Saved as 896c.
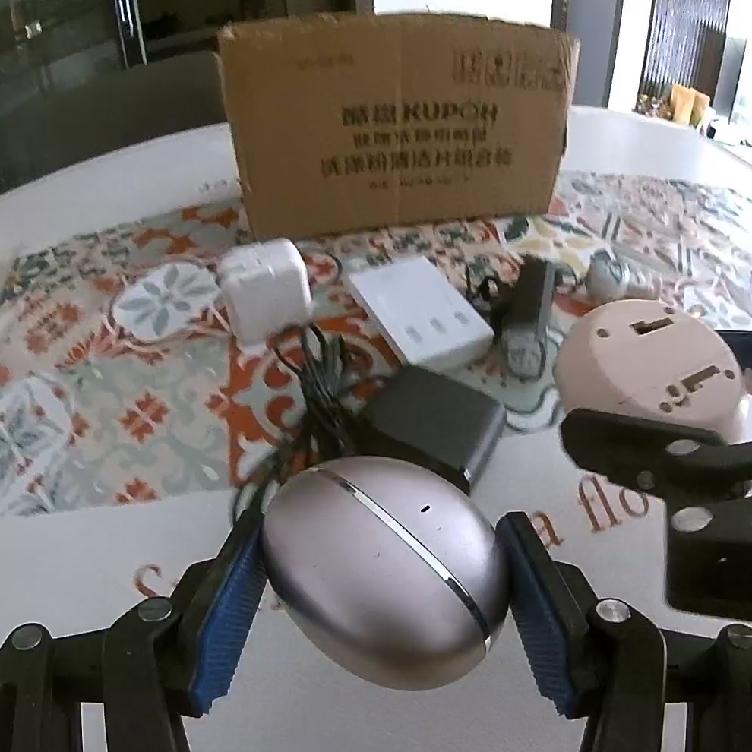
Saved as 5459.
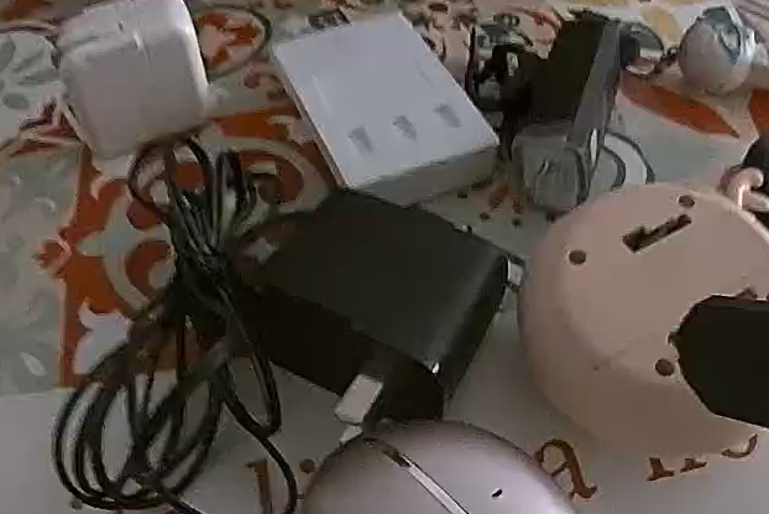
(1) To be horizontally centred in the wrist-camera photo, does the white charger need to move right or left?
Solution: right
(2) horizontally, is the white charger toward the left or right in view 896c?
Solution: left
